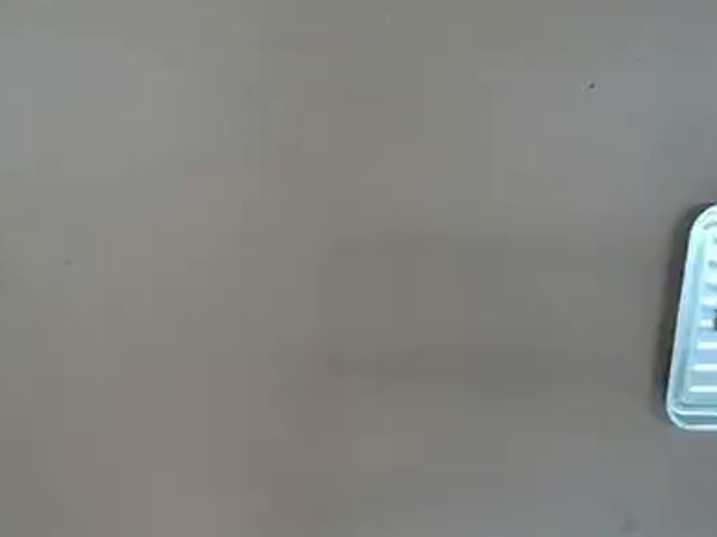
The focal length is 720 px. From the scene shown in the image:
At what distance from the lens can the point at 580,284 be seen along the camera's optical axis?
2.100 ft

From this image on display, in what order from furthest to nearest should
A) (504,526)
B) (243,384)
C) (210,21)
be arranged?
(504,526)
(243,384)
(210,21)

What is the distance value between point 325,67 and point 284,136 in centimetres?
6.2

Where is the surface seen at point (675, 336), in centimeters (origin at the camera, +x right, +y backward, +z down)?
(27.0, -64.8, 5.9)

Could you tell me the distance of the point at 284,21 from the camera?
1.888 ft

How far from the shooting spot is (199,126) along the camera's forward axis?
1.896 ft

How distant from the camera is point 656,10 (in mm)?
613

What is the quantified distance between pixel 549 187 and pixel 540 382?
0.553 ft

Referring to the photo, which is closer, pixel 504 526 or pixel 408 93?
pixel 408 93

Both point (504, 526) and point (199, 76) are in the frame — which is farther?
point (504, 526)

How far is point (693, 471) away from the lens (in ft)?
2.23

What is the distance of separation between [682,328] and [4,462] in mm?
604

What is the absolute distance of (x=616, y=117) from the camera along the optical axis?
62.2 cm

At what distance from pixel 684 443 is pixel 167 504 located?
47.2cm

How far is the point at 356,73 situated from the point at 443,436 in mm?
319

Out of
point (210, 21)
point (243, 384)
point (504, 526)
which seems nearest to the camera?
point (210, 21)

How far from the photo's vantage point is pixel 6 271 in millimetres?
573

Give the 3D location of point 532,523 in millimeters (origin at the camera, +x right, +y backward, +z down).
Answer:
(160, -669, 236)

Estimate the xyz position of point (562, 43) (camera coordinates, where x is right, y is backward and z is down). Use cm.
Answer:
(15.9, -60.7, -17.7)

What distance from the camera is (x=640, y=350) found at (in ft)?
2.15

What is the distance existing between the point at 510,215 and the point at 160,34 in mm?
319

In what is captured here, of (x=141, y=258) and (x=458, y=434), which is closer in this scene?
(x=141, y=258)

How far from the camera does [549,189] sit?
0.62 m
